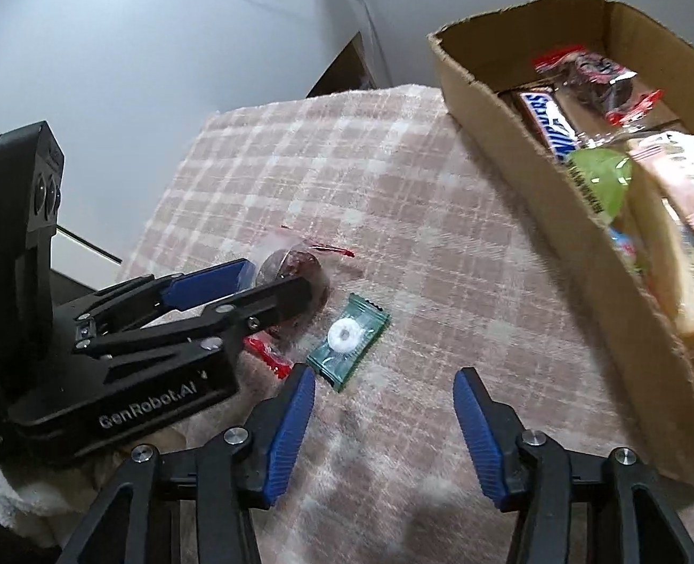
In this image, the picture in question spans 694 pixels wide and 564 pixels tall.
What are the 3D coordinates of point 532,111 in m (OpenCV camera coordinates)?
(0.097, -0.093, 0.138)

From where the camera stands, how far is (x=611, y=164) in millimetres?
100

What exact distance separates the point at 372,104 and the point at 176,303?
0.639 feet

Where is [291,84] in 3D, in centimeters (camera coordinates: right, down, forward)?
(-10.0, -33.0, 47.6)

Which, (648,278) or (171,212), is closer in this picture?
(648,278)

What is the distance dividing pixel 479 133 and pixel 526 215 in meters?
0.052

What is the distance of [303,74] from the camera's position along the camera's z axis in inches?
19.30

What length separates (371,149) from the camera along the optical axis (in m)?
0.209

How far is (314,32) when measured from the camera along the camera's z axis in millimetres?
469

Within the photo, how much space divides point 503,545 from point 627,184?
16.7 cm

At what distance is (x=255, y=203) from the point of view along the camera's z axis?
239 millimetres

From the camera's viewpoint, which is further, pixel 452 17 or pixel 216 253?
pixel 452 17

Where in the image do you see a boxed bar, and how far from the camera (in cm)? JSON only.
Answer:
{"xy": [551, 121], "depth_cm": 13.1}

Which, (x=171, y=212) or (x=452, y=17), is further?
(x=452, y=17)

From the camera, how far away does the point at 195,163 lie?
31.1 cm

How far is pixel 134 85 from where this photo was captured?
0.869 ft

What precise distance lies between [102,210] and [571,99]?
0.440 metres

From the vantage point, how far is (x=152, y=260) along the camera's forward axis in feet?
0.915
